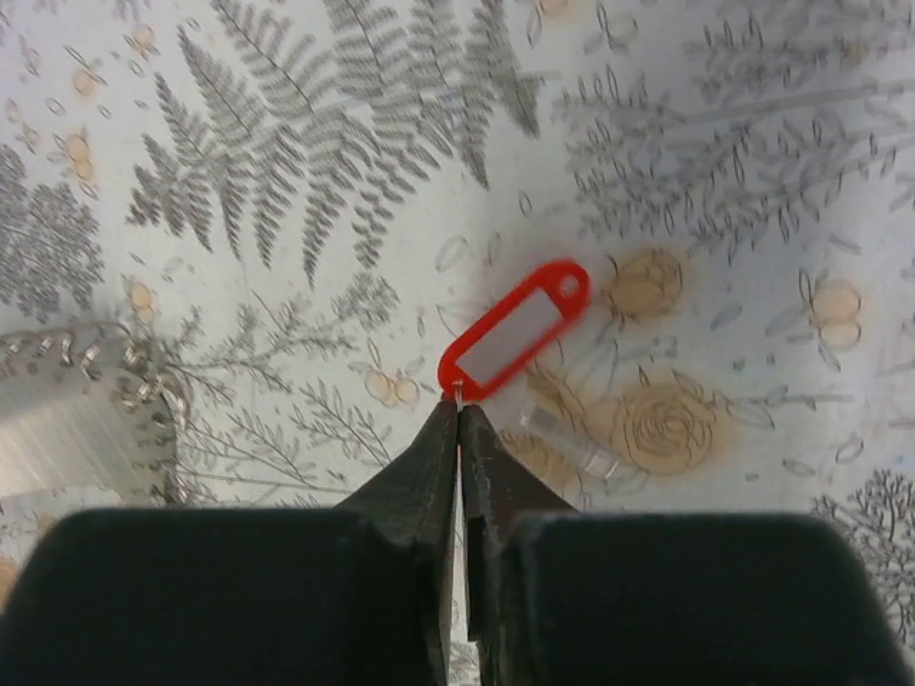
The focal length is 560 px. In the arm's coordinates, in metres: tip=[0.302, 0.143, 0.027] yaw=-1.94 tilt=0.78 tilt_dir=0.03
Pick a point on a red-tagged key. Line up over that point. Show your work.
Red-tagged key: pixel (548, 300)
Going straight down, the gripper lands at: (487, 399)
Offset right in the picture ≈ 0.018 m
Offset up in the picture ≈ 0.031 m
Picture right, in the arm's axes = (cos(yaw), sin(yaw)) = (cos(-1.94), sin(-1.94)) = (-0.361, -0.933)
Picture up, in the arm's axes = (-sin(yaw), cos(yaw)) = (0.933, -0.361)
Move = offset right · picture right + offset up · picture up = 0.018 · (-0.361, -0.933) + 0.031 · (0.933, -0.361) = (0.022, -0.028) m
New position = tip + move = (0.302, 0.143) + (0.022, -0.028) = (0.324, 0.115) m
Length of the move = √(0.022² + (-0.028)²) = 0.036 m
Lined up before the move (within 0.02 m)? 0.036 ≥ 0.02, so no
